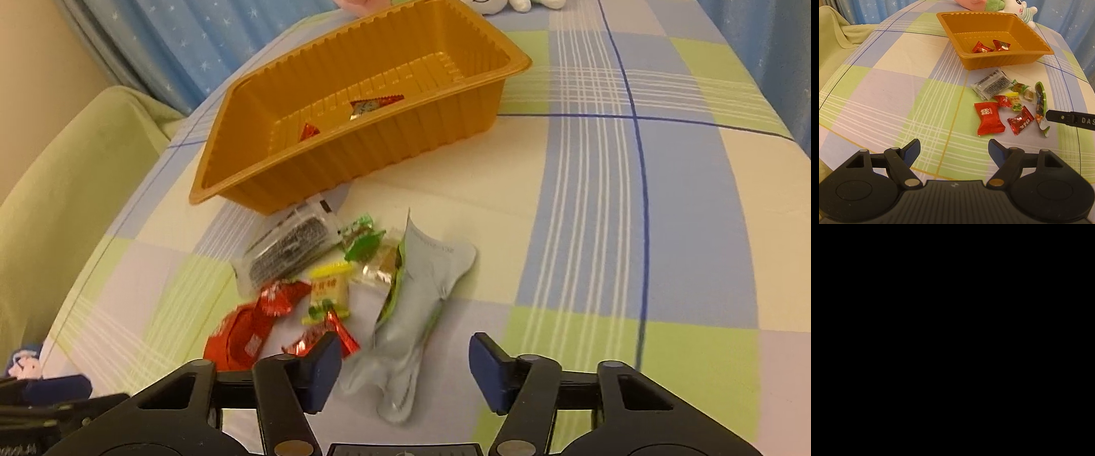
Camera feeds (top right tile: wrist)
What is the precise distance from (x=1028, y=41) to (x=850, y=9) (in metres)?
1.297

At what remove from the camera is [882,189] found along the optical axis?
0.169ft

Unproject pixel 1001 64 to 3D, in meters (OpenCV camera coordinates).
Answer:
(0.107, -0.113, 0.321)

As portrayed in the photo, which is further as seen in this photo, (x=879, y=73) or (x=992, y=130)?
(x=879, y=73)

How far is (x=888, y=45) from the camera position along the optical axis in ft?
1.113

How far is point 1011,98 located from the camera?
0.880 ft

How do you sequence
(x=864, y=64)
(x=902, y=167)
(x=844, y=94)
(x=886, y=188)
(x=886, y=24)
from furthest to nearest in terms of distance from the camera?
(x=886, y=24) → (x=864, y=64) → (x=844, y=94) → (x=902, y=167) → (x=886, y=188)

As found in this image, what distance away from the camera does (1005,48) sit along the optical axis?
32.2 centimetres

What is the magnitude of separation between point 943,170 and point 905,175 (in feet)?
0.477

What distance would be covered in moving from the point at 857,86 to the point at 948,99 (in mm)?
207

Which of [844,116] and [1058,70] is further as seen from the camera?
[1058,70]

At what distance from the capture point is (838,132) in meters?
0.202

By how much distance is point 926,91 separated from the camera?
272mm

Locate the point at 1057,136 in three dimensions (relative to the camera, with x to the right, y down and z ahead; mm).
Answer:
(210, 54, 244)

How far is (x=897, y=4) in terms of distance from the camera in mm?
696

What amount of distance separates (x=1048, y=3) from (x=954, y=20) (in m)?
0.620

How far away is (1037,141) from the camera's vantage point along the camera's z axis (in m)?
0.236

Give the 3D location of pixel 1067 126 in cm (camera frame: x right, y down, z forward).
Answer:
(25.4, 3.5, 25.9)

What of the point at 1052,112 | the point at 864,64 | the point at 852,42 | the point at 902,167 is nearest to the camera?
the point at 902,167

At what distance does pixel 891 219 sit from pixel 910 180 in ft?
0.085

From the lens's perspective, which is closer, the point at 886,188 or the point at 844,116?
the point at 886,188

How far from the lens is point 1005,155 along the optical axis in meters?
0.097

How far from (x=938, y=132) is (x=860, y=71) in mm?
249
